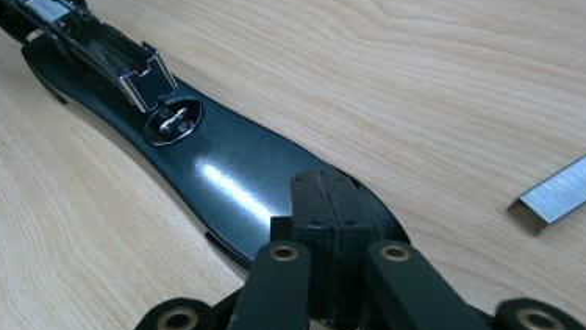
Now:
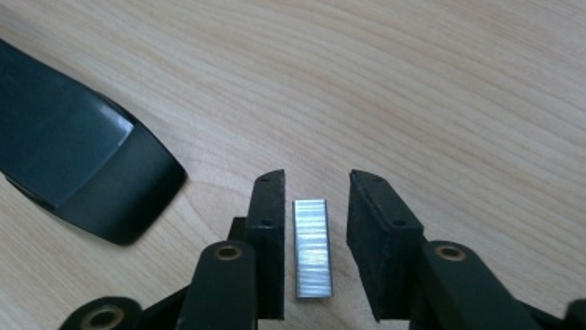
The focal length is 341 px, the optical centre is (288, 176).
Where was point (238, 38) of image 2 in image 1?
[438, 96]
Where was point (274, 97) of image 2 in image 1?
[499, 161]
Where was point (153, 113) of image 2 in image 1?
[355, 173]
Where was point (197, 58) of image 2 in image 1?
[396, 116]
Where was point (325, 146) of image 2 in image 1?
out of view
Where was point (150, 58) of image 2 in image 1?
[343, 115]
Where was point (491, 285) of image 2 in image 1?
on the gripper
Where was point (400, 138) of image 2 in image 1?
out of view
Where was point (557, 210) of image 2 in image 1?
out of view
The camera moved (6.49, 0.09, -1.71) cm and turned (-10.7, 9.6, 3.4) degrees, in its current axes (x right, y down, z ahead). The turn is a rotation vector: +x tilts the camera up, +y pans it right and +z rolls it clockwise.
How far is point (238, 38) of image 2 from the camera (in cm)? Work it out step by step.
In image 1: (438, 96)
Lens distortion: small
Corrected for the turn = (438, 96) rotated by (10.7, -9.6, -3.4) degrees = (374, 24)
Shift in x = 374 - 238 = 136 px
Pixels from centre = 374 - 288 = 86 px
Depth = (focal length * move right - pixels from centre * move ahead) / shift = (341 * 6.49 - 86 * (-1.71)) / 136 = (2213.09 - (-147.06)) / 136 = 2360.15 / 136 = 17.4 cm
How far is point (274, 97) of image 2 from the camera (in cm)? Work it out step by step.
In image 1: (499, 161)
Lens distortion: small
Corrected for the turn = (499, 161) rotated by (10.7, -9.6, -3.4) degrees = (428, 89)
Shift in x = 428 - 274 = 154 px
Pixels from centre = 428 - 288 = 140 px
Depth = (focal length * move right - pixels from centre * move ahead) / shift = (341 * 6.49 - 140 * (-1.71)) / 154 = (2213.09 - (-239.4)) / 154 = 2452.49 / 154 = 15.9 cm
